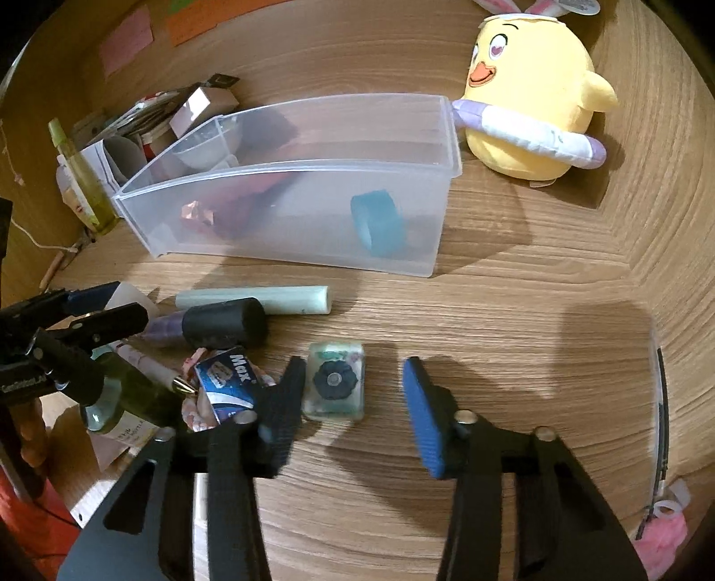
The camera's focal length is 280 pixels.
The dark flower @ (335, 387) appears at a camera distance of 11.6 centimetres.
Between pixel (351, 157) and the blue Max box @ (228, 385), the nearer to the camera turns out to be the blue Max box @ (228, 385).
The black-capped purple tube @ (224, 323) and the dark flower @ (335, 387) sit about 6.4 centimetres from each other.
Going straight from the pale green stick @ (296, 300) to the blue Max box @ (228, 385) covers 5.8 centimetres.
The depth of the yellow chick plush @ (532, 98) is 13.1 centimetres.
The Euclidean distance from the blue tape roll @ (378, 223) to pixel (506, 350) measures 9.4 centimetres.
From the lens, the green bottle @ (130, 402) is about 8.4 centimetres away.
